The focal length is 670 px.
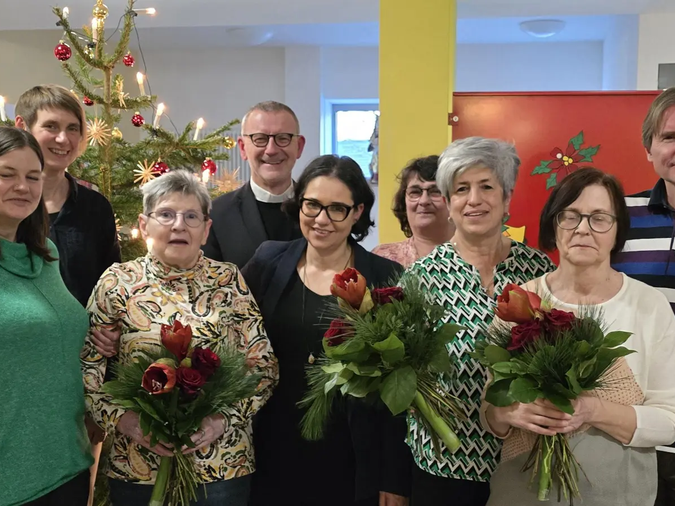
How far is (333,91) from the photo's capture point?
27.8 ft

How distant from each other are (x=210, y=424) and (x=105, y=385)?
0.30 m

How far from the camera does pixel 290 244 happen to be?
225 cm

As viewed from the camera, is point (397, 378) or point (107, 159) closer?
point (397, 378)

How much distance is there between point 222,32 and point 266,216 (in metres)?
5.65

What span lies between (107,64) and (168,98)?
622 cm

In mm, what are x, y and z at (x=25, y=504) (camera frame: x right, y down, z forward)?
(-800, 645, 1743)

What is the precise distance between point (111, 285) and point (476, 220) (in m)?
1.06

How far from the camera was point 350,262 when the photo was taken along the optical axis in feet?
7.12

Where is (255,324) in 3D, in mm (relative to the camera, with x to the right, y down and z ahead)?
(-245, 214, 2010)

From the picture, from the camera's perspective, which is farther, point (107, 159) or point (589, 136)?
point (589, 136)

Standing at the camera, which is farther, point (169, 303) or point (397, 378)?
point (169, 303)

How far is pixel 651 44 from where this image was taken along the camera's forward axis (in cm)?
528

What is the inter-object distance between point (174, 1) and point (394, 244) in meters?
3.56

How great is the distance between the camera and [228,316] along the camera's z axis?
6.49 ft

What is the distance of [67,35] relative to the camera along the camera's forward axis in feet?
9.54

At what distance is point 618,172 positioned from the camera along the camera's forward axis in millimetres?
3560

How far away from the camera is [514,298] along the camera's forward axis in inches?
60.0

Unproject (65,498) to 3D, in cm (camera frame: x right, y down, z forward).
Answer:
(-73, 66, 183)

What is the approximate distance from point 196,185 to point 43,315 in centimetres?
57

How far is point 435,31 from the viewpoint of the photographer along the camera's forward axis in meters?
3.99

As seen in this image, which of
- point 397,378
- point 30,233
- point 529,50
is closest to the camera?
point 397,378

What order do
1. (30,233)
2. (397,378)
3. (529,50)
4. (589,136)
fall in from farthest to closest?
(529,50) > (589,136) > (30,233) > (397,378)
